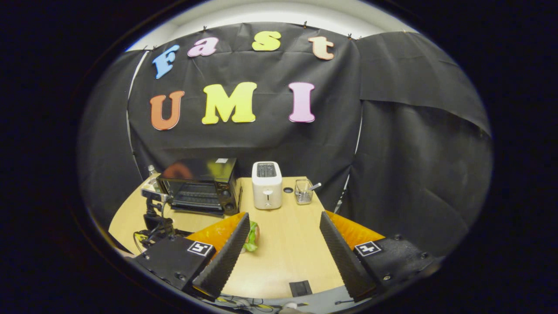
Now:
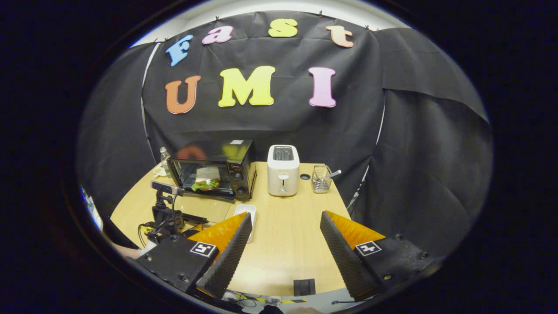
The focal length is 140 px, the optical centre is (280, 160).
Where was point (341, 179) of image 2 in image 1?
[323, 189]
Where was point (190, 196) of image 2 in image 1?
[180, 212]
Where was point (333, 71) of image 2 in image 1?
[312, 86]
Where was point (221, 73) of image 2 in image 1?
[204, 89]
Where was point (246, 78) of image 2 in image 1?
[228, 95]
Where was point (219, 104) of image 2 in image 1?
[203, 121]
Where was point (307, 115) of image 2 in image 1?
[287, 131]
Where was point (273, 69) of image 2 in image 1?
[254, 85]
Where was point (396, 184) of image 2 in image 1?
[377, 190]
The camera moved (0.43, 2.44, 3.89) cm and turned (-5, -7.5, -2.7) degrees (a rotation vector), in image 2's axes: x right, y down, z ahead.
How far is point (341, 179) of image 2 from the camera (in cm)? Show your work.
In image 1: (323, 189)
Lens distortion: too large to triangulate
Estimated depth ≈ 94.8 cm
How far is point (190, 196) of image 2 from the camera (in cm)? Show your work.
In image 1: (180, 212)
Lens distortion: too large to triangulate
Estimated depth ≈ 51.7 cm
